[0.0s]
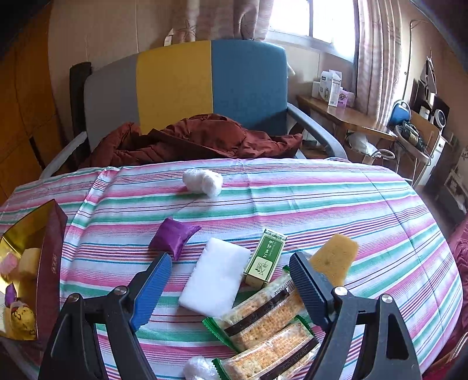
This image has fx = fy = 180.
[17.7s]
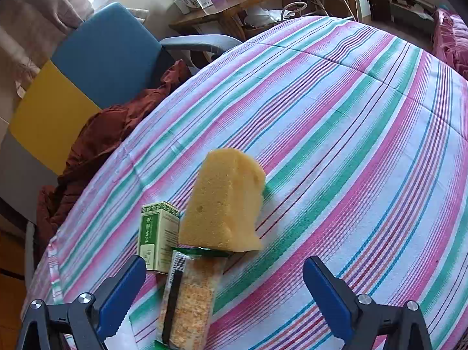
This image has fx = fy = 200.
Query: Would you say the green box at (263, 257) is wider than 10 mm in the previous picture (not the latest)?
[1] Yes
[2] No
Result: 1
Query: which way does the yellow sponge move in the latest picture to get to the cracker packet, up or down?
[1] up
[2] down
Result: 2
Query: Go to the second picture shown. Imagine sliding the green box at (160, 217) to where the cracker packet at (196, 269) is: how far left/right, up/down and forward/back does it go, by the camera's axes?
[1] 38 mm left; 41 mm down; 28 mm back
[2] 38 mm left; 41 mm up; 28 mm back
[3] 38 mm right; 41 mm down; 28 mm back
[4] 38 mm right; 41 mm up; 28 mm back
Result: 3
